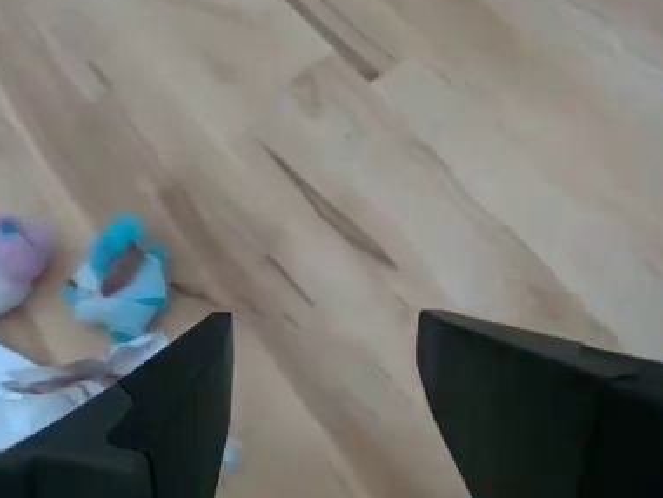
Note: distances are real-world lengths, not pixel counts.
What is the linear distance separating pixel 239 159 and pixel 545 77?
0.178 m

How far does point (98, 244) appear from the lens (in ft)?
0.850

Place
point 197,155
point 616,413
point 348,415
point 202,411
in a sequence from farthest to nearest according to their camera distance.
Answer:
1. point 197,155
2. point 348,415
3. point 202,411
4. point 616,413

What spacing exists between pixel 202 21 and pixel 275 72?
60 millimetres

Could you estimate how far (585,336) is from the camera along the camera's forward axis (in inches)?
11.07

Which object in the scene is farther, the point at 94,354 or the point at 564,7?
the point at 564,7

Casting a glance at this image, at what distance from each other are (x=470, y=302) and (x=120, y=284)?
17.0cm

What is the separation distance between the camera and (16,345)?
0.889 feet

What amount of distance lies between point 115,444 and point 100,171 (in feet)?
0.902

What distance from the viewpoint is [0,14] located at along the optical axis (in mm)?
341

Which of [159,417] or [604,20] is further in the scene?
[604,20]

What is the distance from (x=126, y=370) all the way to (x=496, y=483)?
0.735 ft

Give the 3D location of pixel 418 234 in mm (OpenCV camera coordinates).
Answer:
(43, -8, 296)

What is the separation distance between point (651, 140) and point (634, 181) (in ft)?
0.091

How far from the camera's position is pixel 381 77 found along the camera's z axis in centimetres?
32.6

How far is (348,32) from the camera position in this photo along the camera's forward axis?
0.337 metres

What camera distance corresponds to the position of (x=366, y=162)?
309 mm

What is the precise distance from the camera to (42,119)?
31.6 centimetres

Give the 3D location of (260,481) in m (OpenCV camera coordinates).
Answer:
(-0.033, 0.106, 0.256)

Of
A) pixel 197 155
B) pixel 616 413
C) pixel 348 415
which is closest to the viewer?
pixel 616 413

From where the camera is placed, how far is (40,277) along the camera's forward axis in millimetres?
283

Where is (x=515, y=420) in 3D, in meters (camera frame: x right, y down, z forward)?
(0.023, 0.022, 0.075)

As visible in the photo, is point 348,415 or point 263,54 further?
point 263,54
